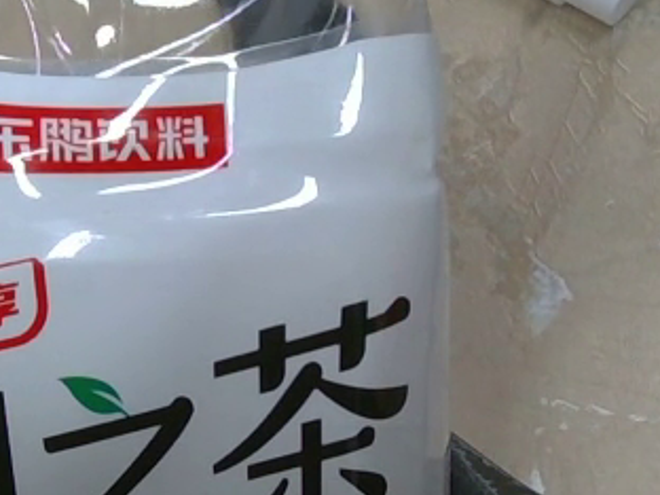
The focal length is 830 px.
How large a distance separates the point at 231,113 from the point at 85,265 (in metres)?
0.021

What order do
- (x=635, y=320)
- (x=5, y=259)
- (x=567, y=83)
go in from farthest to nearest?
(x=567, y=83), (x=635, y=320), (x=5, y=259)

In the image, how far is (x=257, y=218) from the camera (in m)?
0.084

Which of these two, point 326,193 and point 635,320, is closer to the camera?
point 326,193

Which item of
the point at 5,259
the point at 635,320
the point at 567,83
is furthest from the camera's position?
the point at 567,83

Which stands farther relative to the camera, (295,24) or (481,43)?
(481,43)

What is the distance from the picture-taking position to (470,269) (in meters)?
0.295

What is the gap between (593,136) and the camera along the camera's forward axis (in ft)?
0.995

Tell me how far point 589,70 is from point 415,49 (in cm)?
24.2

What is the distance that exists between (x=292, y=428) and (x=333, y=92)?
36mm

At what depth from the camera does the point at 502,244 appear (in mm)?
296

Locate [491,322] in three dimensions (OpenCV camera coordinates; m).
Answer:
(0.055, 0.026, 0.288)

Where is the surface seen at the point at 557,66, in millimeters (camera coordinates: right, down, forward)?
(82, -66, 315)

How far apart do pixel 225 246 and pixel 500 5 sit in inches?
10.66

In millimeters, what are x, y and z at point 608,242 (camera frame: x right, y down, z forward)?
(94, -1, 290)

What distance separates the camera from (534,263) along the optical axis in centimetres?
29.2

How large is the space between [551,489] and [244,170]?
216mm

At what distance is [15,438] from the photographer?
8.5 centimetres

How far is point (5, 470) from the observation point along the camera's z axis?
8.5 centimetres

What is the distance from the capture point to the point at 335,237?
86mm

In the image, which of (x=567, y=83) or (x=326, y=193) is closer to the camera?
(x=326, y=193)

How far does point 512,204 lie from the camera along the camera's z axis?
30.0 centimetres

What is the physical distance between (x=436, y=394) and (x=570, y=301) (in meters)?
0.199
